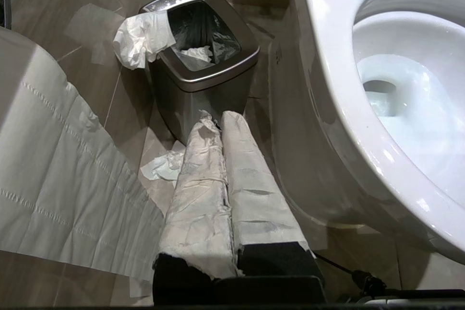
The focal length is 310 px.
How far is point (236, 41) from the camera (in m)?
0.586
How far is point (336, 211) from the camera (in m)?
0.633
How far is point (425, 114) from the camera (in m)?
0.537
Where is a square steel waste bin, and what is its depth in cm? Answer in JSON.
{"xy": [208, 87], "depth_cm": 55.2}
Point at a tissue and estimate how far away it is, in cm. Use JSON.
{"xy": [144, 37], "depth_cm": 55.7}
